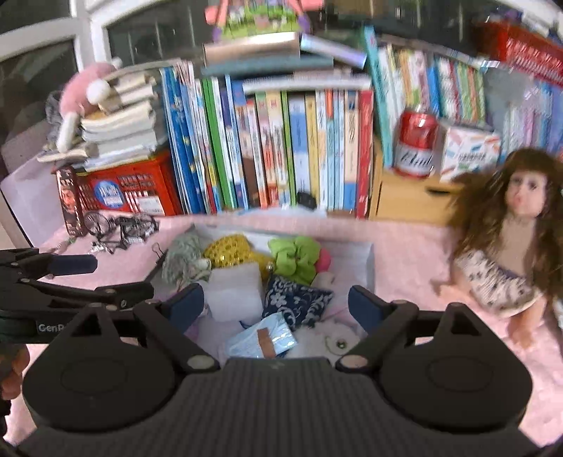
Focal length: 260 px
**Question:** Find a white plush and give the pixel.
**Answer:** (334, 339)

**Question:** distance from camera to the light blue packet? A rough figure will do.
**Answer:** 24 centimeters from the camera.

**Question:** Which of point (115, 120) and point (328, 327) is at the greater distance from the camera?
**Answer:** That's point (115, 120).

**Question:** Calculate the distance from point (348, 141) to point (152, 371). A rough figure will do.
**Answer:** The distance is about 43 centimeters.

